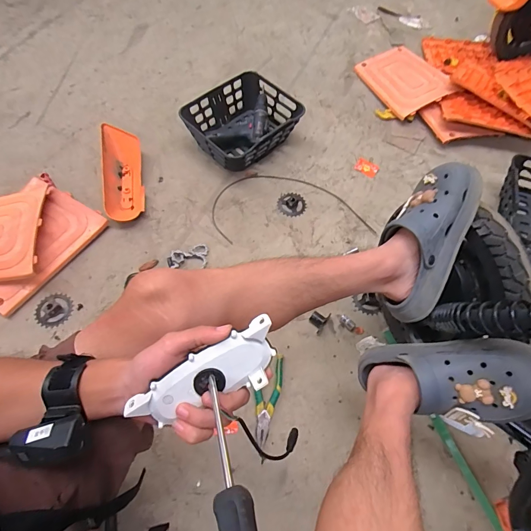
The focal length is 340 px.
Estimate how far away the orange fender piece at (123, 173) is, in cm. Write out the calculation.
Opposite edges: (120, 128), (123, 222)
Actual size ~ 28.0 cm
Apparent size = sqrt((123 - 120)**2 + (222 - 128)**2) = 94 px
Distance = focal length * actual size / apparent size = 340 * 28.0 / 94 = 101.3 cm
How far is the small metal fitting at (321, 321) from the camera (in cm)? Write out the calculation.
Opposite edges: (330, 313), (317, 334)
Actual size ~ 6.1 cm
Apparent size = sqrt((330 - 317)**2 + (334 - 313)**2) = 25 px
Distance = focal length * actual size / apparent size = 340 * 6.1 / 25 = 83.0 cm
